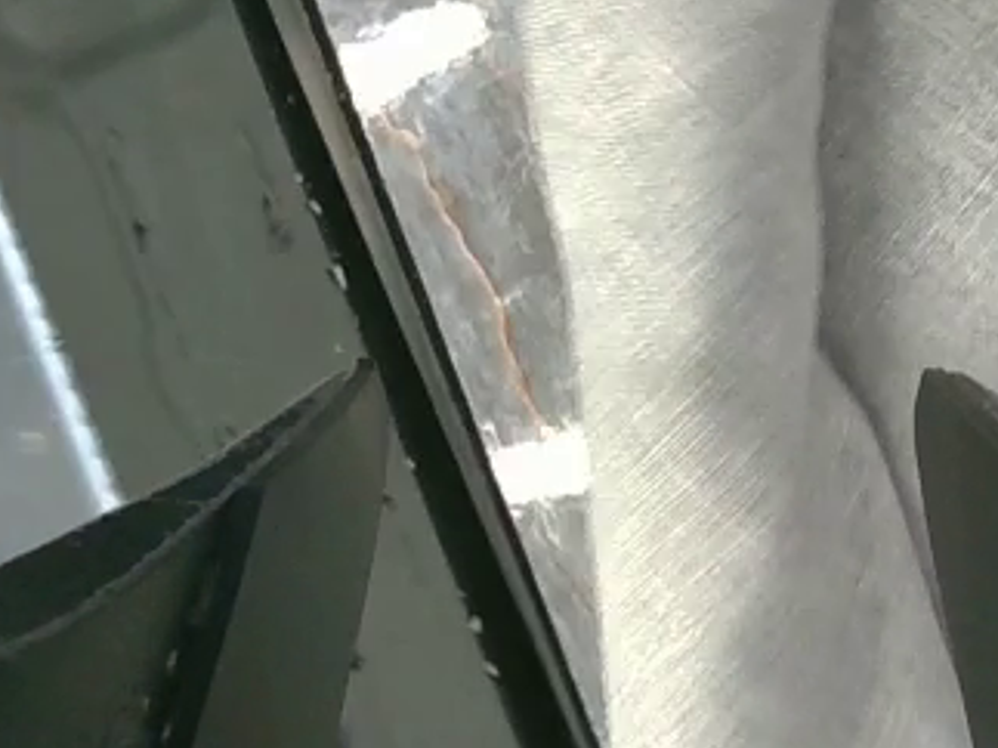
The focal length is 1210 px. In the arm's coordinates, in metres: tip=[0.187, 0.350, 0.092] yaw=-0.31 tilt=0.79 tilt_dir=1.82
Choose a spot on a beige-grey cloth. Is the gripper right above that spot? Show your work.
Beige-grey cloth: at (879, 122)
Spot straight below the gripper: (807, 297)
Error right in the image: about 0.000 m
Error up in the image: about 0.025 m
Image right, in the arm's axes = (cos(yaw), sin(yaw)) = (cos(-0.31), sin(-0.31)) = (0.952, -0.305)
Image up, in the arm's axes = (-sin(yaw), cos(yaw)) = (0.305, 0.952)
Move = error right * image right + error up * image up = 0.000 * (0.952, -0.305) + 0.025 * (0.305, 0.952) = (0.008, 0.024) m
New position = tip + move = (0.187, 0.350) + (0.008, 0.024) = (0.195, 0.374) m
Length of the move = sqrt(0.008^2 + 0.024^2) = 0.025 m
Lined up (within 0.02 m)? 0.025 >= 0.02, so no
